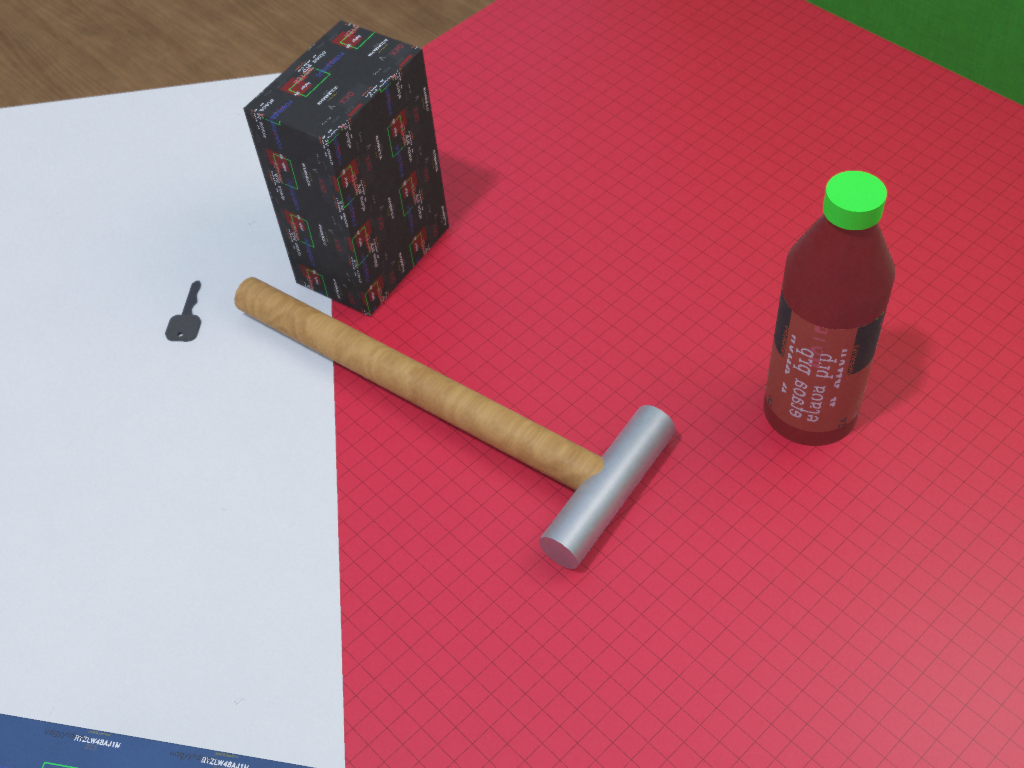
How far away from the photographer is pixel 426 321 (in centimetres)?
83.2

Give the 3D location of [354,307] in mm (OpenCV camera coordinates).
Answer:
(-108, -53, 838)

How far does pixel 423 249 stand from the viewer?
86.3cm

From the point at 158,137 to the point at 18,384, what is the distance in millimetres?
250

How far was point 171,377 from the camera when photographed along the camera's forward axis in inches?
32.10

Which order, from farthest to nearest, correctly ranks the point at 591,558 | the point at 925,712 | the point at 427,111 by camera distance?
the point at 427,111 > the point at 591,558 > the point at 925,712

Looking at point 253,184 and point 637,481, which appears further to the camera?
point 253,184

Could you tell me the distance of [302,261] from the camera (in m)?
0.832

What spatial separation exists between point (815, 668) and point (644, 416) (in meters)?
0.176

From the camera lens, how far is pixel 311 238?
80.3cm

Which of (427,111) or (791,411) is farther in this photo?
(427,111)

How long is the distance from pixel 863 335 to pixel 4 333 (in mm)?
575

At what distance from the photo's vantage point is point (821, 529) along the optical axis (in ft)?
2.339

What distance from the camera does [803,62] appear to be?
97.3cm

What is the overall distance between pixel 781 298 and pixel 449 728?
29.8cm

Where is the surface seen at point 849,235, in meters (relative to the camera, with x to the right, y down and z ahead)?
(0.174, -0.076, 0.628)

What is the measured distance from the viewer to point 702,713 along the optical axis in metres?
0.650
